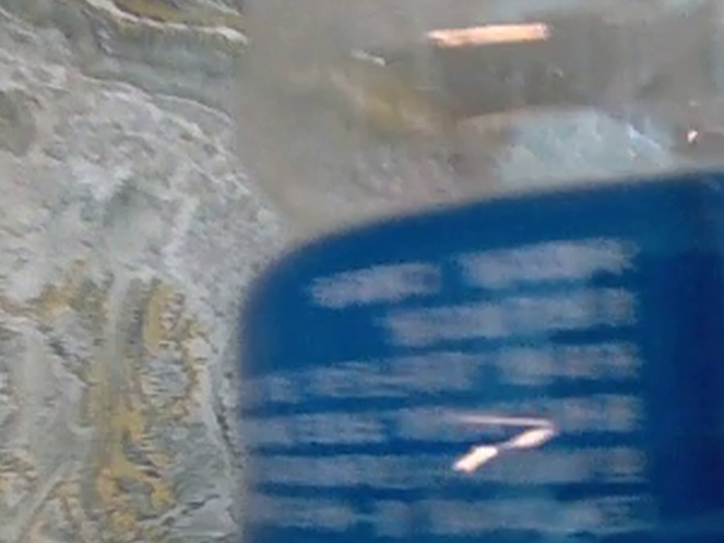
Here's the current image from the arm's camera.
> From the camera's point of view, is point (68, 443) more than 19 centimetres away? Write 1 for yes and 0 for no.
0
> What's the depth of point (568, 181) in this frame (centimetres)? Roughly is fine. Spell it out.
eleven centimetres
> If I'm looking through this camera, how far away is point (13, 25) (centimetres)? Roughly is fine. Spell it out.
thirteen centimetres
